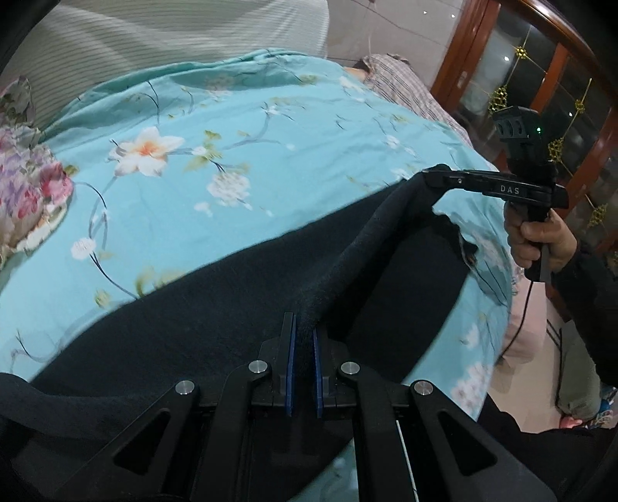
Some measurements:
I'd like to know how much farther point [449, 151] is than the turquoise floral bedspread near [240, 128] from where the camera is.
About 10.7 cm.

I'd like to know how much farther point [318, 157] is than point [238, 303] from where the camera is.
About 16.4 cm.

I'd like to know how much farther point [460, 265] is than point [345, 392] from where the camera is.
About 17.4 cm.

I'd like to know how much farther point [116, 148] is than point [325, 382] from where the camera is.
About 17.2 cm.

